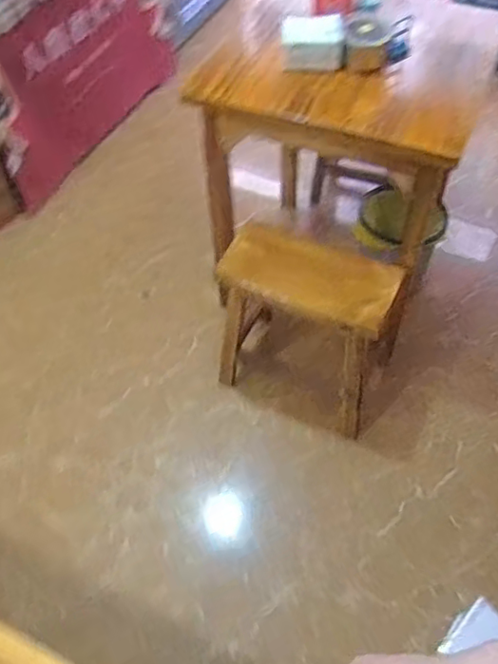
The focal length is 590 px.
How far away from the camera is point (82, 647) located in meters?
1.237

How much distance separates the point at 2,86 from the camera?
1.694 m

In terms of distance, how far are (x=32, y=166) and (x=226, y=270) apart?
898mm

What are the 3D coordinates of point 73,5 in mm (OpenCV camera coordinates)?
(-549, -1028, 1914)

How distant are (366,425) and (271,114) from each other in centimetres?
78.8

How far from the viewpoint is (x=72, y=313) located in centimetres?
172.7

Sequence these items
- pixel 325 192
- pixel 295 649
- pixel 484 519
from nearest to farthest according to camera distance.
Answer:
pixel 295 649
pixel 484 519
pixel 325 192

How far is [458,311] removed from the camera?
1.752 m

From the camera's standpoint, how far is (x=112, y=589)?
131.2cm

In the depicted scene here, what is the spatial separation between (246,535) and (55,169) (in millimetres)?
1308

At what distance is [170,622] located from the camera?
125.9cm

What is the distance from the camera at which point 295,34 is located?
121.8cm

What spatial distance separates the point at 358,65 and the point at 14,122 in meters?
1.054

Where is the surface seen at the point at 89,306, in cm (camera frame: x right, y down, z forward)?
(-46.0, -7.2, 174.3)

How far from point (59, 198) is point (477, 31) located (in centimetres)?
132.5

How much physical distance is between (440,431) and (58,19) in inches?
66.40

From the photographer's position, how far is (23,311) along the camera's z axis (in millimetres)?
1765

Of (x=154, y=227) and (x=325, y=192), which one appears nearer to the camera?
(x=154, y=227)

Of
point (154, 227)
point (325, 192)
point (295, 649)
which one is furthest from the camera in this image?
point (325, 192)

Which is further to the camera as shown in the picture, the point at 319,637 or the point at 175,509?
the point at 175,509

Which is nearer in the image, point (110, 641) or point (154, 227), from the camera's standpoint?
point (110, 641)

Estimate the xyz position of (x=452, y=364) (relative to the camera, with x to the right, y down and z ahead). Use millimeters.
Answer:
(592, 95, 1678)

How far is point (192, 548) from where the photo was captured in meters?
1.367
